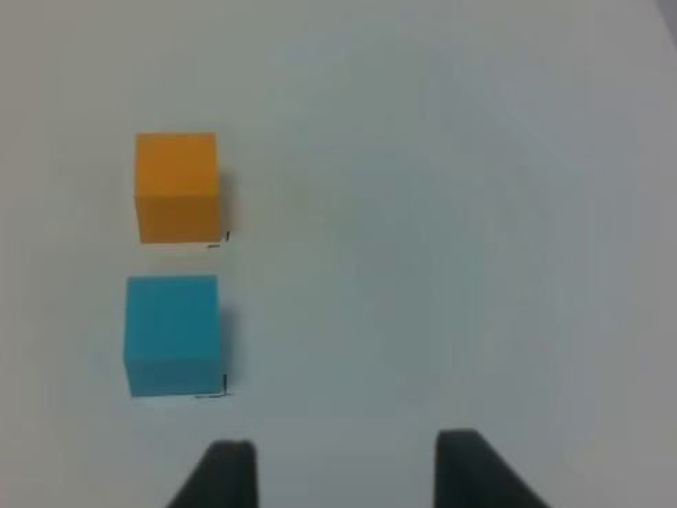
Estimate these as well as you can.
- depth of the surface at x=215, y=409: 37.4 centimeters
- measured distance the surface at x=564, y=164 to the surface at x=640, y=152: 4.8 centimeters
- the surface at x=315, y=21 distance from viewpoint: 54.2 centimeters
